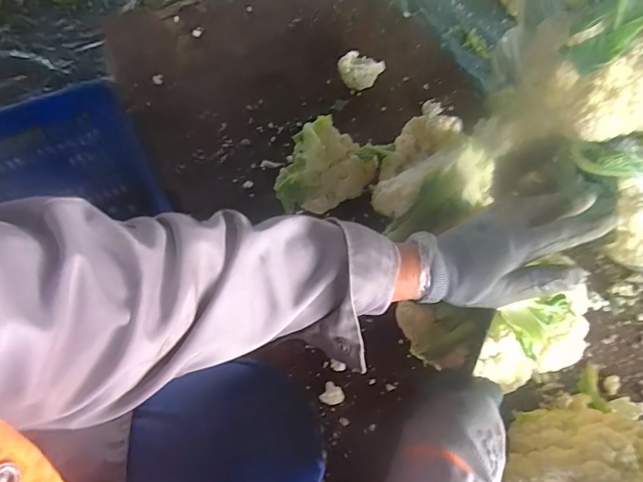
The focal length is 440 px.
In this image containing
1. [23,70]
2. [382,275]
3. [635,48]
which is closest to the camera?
[382,275]

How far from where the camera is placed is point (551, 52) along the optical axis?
18.55 inches

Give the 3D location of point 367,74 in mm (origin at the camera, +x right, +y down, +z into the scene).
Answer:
(70, -254, 670)

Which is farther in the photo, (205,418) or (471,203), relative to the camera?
(471,203)

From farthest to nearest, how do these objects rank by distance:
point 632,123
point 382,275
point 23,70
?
point 23,70 > point 632,123 > point 382,275

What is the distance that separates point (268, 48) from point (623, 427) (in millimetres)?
700

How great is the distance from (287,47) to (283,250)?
52.1cm

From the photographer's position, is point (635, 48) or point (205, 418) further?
point (635, 48)

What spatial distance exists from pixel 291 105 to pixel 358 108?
0.345 ft

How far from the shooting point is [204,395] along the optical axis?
0.389 meters

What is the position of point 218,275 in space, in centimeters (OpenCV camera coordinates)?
(-7.1, 2.4, 30.3)

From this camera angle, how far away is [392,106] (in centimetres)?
68.4

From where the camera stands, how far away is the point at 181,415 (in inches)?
14.79

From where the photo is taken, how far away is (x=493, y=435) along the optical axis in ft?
1.076

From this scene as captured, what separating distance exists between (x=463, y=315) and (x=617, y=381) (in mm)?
245

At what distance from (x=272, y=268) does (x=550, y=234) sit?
24.3cm

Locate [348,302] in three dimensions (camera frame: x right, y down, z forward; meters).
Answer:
(0.021, 0.047, 0.332)

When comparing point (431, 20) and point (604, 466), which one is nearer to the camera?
point (604, 466)

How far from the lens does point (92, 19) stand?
3.815ft

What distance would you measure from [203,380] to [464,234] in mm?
277

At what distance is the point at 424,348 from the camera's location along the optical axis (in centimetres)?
43.4

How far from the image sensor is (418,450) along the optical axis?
0.307 meters

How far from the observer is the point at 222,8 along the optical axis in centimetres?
75.2
